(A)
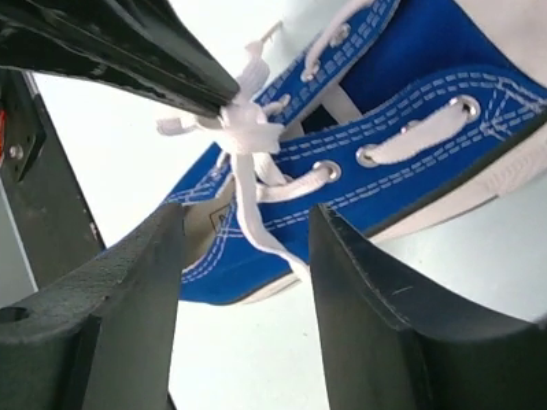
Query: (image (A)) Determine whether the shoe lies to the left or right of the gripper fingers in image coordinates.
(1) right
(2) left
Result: (1)
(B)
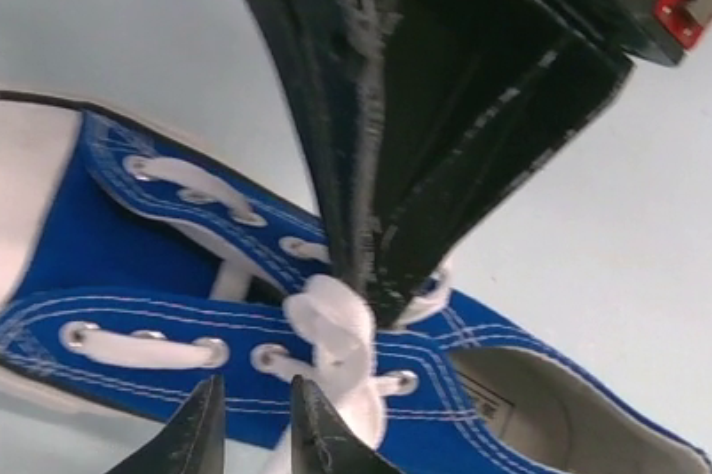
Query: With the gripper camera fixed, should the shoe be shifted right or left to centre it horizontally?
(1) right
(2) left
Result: (1)
